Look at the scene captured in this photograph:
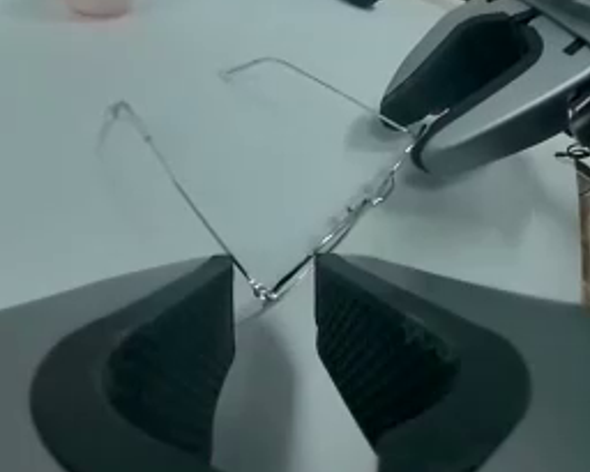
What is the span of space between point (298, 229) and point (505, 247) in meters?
0.127

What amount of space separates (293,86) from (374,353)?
7.97 inches

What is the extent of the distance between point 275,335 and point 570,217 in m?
0.238

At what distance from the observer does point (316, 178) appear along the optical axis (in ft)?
0.627

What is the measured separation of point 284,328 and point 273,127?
118 millimetres

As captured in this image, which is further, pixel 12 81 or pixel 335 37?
pixel 335 37

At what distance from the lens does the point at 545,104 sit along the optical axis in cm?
13.6

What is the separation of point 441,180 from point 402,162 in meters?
0.029

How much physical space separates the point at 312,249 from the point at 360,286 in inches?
2.92

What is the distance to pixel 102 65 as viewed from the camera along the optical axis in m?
0.188

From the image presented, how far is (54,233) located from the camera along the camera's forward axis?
128 millimetres

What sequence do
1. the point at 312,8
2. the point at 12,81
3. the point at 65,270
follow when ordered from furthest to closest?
the point at 312,8
the point at 12,81
the point at 65,270

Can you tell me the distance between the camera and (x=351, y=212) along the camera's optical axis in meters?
0.184

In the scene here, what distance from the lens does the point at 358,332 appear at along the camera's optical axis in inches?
3.73

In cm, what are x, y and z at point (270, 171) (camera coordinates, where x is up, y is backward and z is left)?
(3.3, -18.4, 1.3)

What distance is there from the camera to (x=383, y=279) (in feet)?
0.305

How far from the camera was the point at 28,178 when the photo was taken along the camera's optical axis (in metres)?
0.134

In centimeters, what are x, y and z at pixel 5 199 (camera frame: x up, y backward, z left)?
(0.6, -12.5, 12.2)

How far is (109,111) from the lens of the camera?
0.558 ft

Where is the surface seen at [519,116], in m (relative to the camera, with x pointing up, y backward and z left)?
(0.047, -0.141, -0.106)

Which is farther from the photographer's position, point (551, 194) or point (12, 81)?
point (551, 194)

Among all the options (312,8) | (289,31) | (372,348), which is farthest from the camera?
(312,8)

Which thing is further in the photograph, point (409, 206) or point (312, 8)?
point (312, 8)
